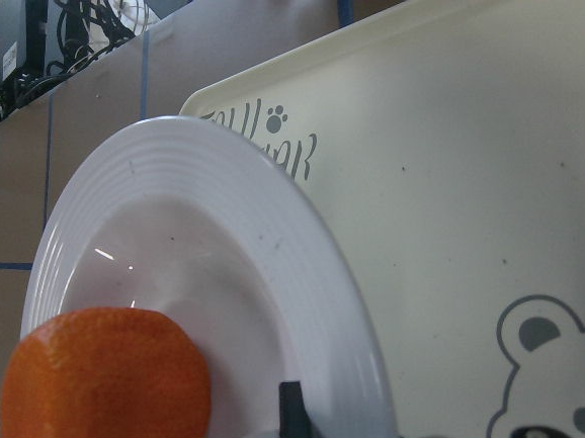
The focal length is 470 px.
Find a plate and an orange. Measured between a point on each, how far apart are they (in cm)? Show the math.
Plate: pixel (178, 222), depth ≈ 17.5 cm
Orange: pixel (104, 397), depth ≈ 16.9 cm
Offset across the image ≈ 6.9 cm
Depth offset = 17.5 - 16.9 = 0.6 cm
Distance = √(offset across the image² + depth offset²) = √(6.9² + 0.6²) = 6.9 cm
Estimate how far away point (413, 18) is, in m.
0.26
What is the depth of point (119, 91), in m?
0.50
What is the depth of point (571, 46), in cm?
20.6
